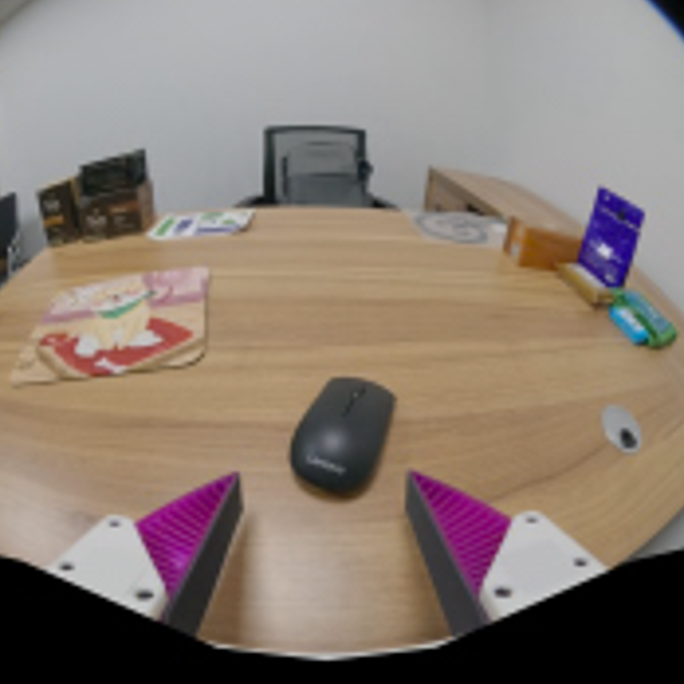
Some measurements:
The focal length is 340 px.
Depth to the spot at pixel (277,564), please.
Roughly 17.5 cm.
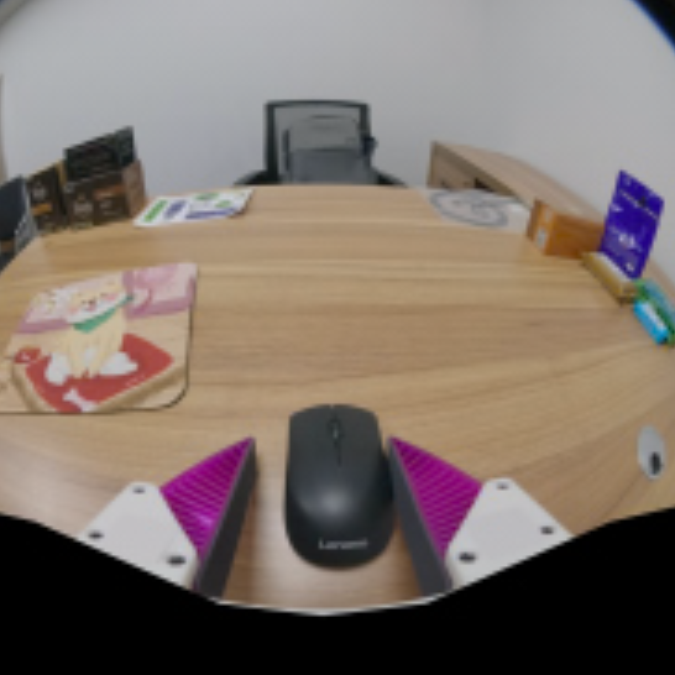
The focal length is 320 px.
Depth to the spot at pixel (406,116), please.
Roughly 137.3 cm.
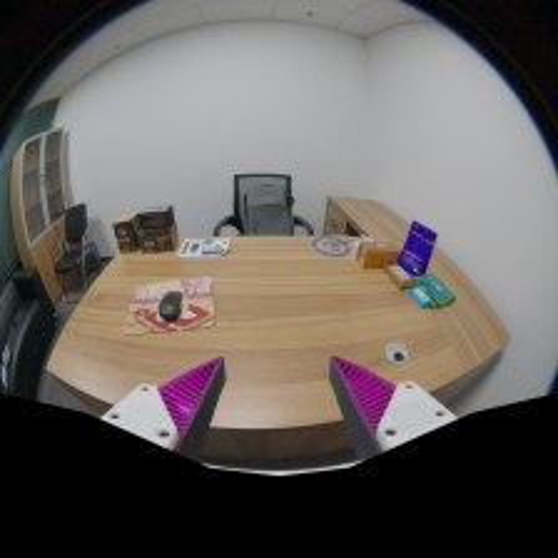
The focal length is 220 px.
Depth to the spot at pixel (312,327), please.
Roughly 51.6 cm.
